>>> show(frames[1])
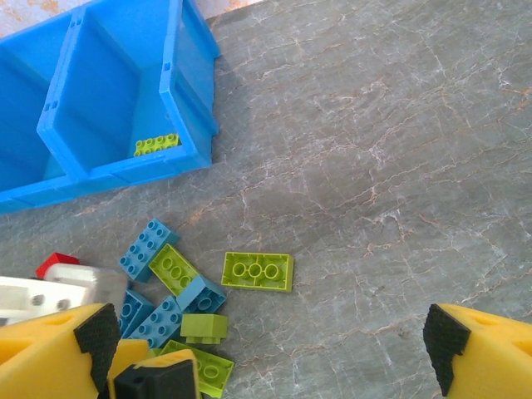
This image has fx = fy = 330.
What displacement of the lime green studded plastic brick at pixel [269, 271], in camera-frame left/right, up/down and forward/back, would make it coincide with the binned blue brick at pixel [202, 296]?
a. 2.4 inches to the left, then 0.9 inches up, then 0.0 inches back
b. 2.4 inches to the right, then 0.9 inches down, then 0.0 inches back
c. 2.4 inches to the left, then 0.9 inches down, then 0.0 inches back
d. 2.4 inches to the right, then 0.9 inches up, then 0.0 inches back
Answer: c
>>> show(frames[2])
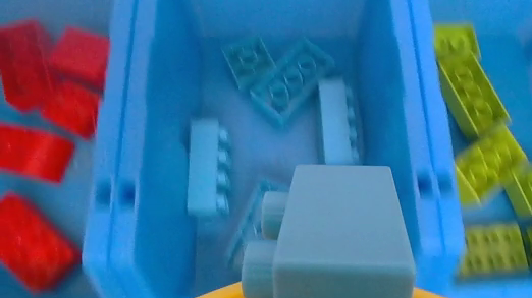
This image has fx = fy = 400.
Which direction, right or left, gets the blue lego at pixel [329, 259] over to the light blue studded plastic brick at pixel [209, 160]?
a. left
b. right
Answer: a
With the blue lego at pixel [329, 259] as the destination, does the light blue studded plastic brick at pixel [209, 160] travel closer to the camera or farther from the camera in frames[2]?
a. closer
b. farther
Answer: a
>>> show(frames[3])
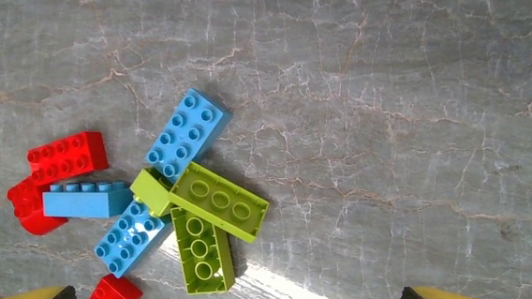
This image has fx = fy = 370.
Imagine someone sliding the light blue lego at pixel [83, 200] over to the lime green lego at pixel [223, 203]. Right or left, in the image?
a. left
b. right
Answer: b
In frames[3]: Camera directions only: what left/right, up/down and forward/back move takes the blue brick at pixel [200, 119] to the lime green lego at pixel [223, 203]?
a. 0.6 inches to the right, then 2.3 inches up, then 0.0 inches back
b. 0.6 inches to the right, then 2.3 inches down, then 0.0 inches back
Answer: b
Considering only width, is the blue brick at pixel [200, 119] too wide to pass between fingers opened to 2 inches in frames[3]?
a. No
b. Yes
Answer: a
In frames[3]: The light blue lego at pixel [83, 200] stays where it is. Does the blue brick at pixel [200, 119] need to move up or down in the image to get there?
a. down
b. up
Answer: a
